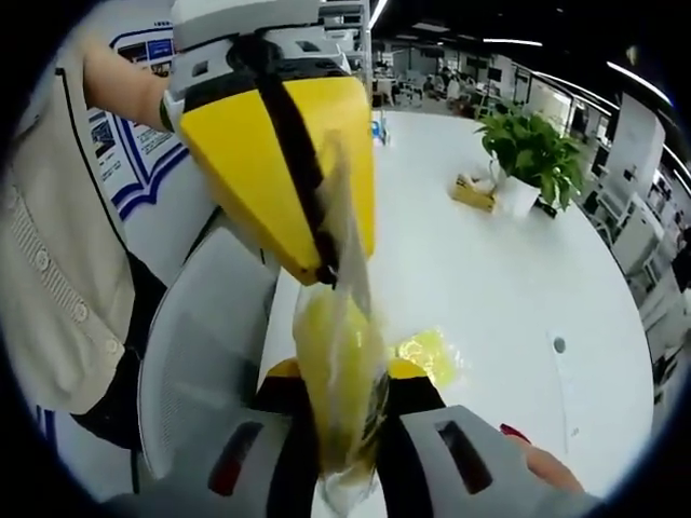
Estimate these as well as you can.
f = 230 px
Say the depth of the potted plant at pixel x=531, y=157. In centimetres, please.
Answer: 38.3
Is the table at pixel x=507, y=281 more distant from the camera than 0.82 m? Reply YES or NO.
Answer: NO
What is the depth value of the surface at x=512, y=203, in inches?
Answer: 21.2
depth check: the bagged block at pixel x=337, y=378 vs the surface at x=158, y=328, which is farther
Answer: surface at x=158, y=328
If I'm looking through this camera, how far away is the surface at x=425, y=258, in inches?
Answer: 19.0
